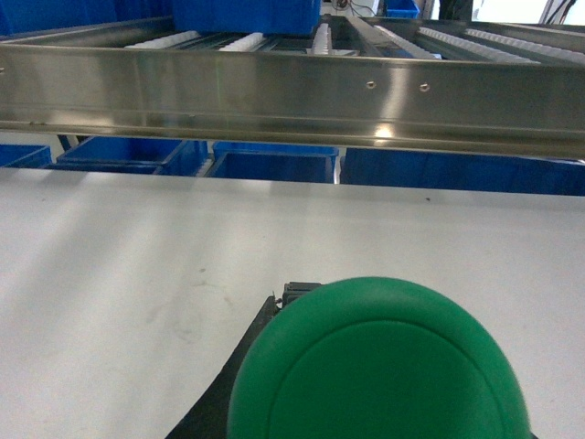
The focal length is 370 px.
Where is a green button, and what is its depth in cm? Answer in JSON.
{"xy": [379, 367], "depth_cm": 6.4}
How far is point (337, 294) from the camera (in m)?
0.072
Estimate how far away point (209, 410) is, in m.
0.072
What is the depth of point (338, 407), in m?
0.062
